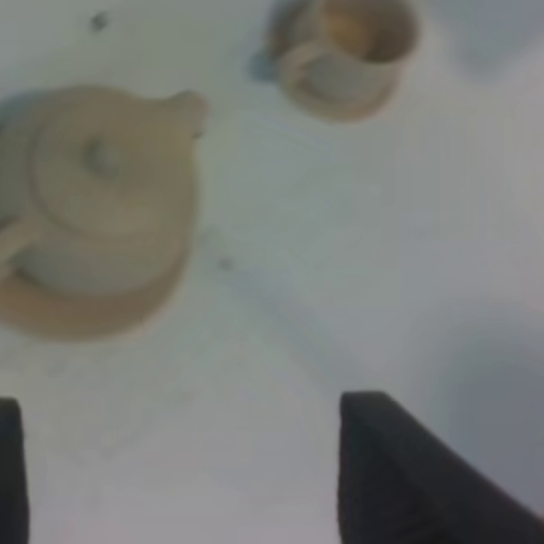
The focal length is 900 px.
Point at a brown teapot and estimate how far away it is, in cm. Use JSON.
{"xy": [91, 189], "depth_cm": 36.4}
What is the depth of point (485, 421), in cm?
43.8
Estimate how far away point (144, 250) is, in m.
0.380
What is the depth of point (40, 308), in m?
0.388
